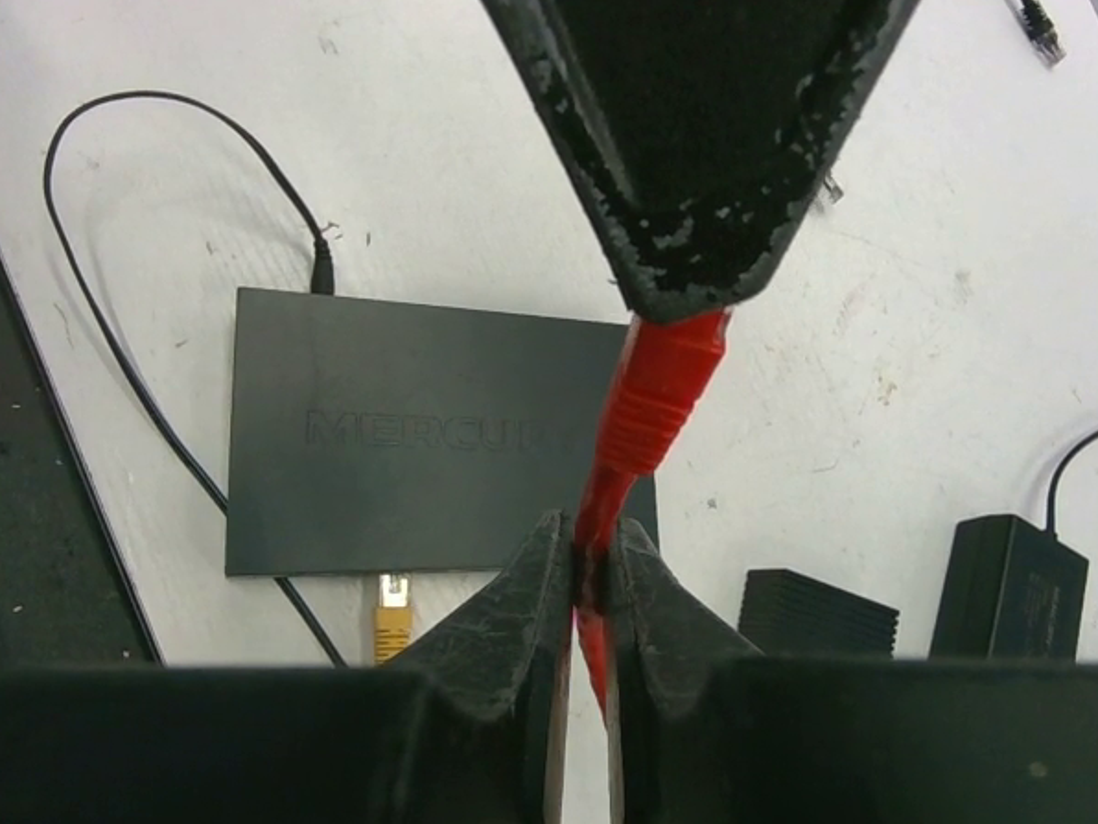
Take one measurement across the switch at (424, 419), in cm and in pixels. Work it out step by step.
Real size ≈ 9.9 cm
Endpoints: (416, 573), (430, 306)
Apparent size = √((430 − 416)² + (573 − 306)²) = 267 px
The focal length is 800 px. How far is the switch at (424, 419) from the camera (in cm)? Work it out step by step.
Depth = focal length × real size / apparent size = 800 × 9.9 / 267 = 29.7 cm
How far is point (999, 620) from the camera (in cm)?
37.1
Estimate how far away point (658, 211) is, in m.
0.066
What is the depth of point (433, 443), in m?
0.291
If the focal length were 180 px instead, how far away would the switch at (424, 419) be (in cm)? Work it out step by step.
Depth = focal length × real size / apparent size = 180 × 9.9 / 267 = 6.7 cm
